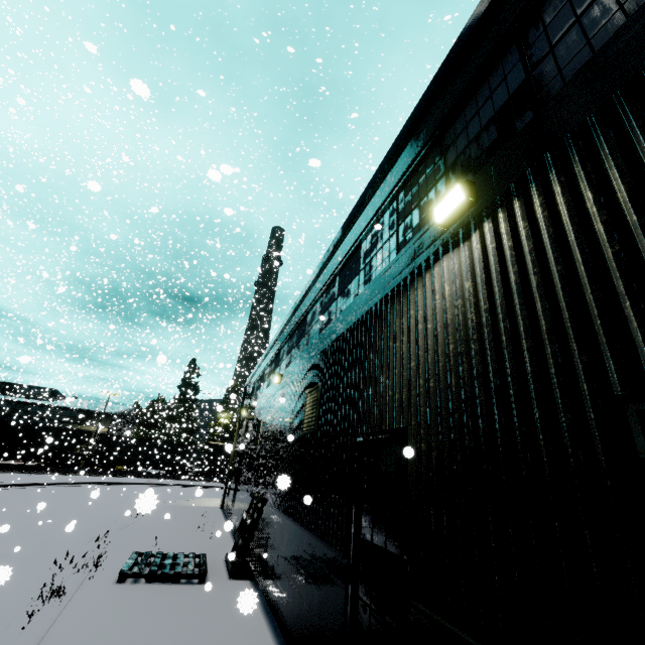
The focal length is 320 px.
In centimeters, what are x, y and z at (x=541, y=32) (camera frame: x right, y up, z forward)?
(215, 284, 316)

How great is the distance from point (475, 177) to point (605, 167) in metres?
1.41

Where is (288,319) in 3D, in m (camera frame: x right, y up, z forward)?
(-1.28, 0.10, 12.18)

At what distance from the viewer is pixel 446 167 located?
428cm

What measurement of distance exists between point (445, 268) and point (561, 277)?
54.0 inches

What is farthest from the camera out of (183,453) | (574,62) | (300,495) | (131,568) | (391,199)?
(183,453)

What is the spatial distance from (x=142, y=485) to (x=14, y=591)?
28255 mm

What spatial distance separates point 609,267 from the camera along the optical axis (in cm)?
196

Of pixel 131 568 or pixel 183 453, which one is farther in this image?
pixel 183 453

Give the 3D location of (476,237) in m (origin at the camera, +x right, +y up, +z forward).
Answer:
(1.52, 0.84, 3.19)

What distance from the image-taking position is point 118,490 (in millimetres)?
25984

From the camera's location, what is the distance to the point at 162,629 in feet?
18.2

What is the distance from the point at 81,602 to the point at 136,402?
78.1m

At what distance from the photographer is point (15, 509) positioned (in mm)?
15016

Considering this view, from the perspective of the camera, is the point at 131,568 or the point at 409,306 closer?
the point at 409,306

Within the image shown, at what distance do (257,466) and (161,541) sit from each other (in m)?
3.93

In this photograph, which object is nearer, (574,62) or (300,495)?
(574,62)

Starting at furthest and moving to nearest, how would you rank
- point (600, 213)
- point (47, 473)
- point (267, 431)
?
point (47, 473), point (267, 431), point (600, 213)

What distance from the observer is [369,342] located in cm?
502

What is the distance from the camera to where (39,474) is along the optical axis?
3088cm

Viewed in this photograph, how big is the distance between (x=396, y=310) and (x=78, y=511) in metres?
20.0

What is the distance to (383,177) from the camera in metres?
5.99

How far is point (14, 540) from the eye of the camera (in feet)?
34.3
